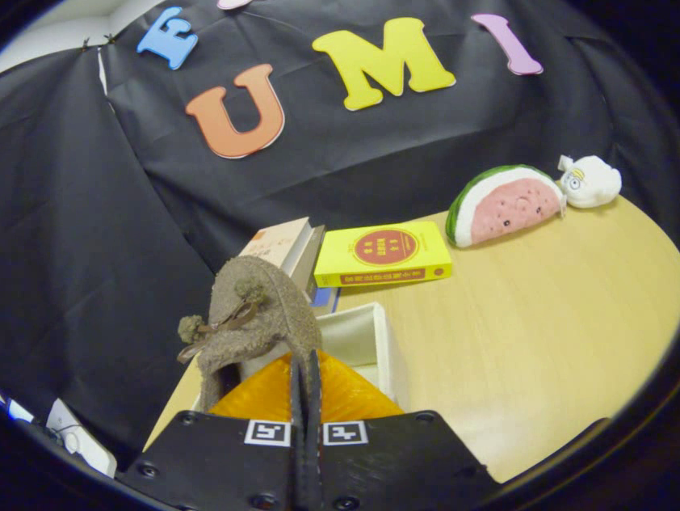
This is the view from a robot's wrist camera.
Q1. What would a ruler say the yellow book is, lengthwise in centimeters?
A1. About 27.6 cm

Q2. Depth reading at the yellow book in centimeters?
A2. About 52.2 cm

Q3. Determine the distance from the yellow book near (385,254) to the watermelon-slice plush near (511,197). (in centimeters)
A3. About 31.8 cm

